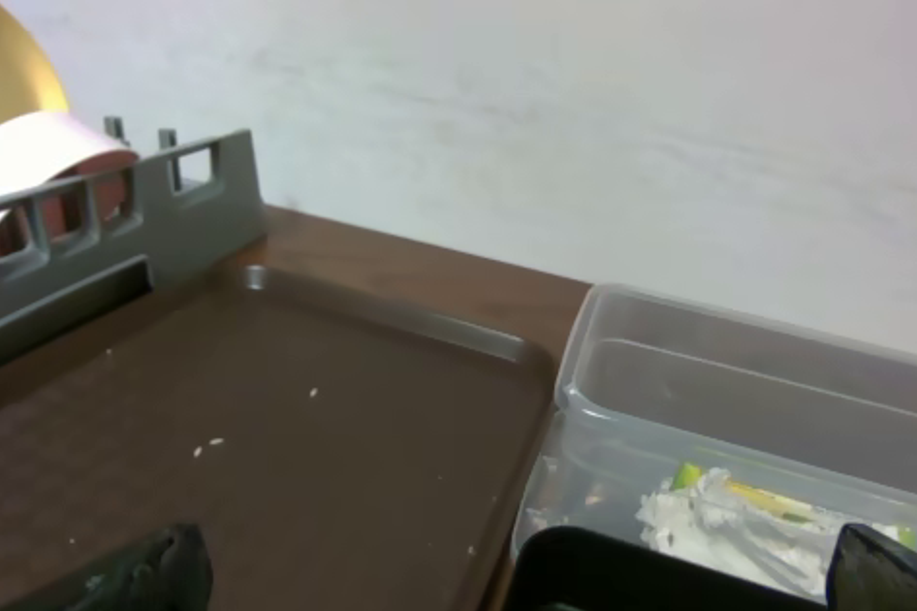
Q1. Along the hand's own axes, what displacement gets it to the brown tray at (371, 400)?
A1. left 89 mm, down 125 mm, forward 275 mm

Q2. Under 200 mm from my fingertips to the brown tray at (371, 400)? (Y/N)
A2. N

